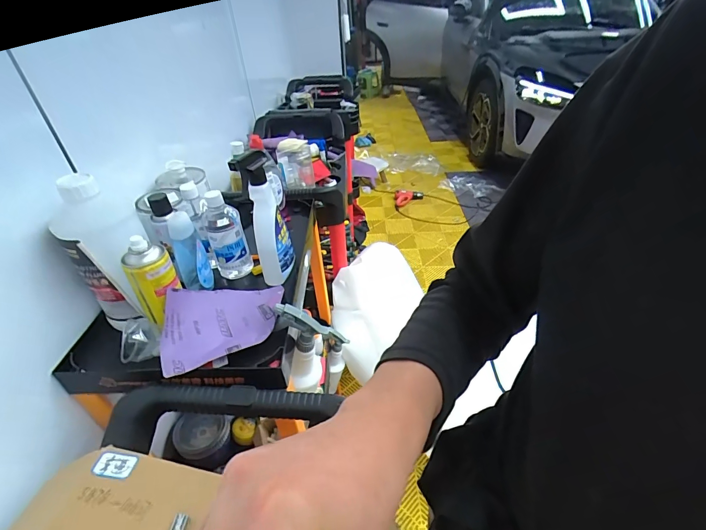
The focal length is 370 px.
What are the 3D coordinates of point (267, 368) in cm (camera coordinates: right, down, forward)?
(-12.5, 15.0, 53.8)

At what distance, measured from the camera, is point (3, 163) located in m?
0.533

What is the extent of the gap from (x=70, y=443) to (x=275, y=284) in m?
0.413

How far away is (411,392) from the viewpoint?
24.6 cm

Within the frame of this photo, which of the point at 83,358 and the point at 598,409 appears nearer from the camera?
the point at 598,409

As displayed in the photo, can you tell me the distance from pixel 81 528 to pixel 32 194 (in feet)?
1.542

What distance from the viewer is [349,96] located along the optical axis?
1756 millimetres

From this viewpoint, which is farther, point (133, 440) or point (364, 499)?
point (133, 440)

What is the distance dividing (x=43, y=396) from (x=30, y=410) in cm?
2.4

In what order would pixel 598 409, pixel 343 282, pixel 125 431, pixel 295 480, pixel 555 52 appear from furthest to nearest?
pixel 555 52 → pixel 343 282 → pixel 125 431 → pixel 598 409 → pixel 295 480

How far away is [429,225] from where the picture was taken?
8.722 ft

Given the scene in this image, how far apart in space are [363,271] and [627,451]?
3.689 ft

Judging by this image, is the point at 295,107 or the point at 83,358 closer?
the point at 83,358

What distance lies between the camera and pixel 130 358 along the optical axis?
0.564 m

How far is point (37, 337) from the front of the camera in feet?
1.856

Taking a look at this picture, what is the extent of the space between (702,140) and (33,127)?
29.61 inches

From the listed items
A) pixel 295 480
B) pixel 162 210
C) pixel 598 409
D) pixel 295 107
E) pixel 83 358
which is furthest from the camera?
pixel 295 107

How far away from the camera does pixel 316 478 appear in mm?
164

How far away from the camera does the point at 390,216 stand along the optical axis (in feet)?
9.034

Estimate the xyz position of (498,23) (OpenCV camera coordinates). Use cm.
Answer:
(94.1, -155.5, 237.5)

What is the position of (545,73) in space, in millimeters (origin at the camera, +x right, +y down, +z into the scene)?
(1143, -1134, 2184)

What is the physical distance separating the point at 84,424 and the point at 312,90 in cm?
160.3

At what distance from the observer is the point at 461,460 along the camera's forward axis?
35.7 cm
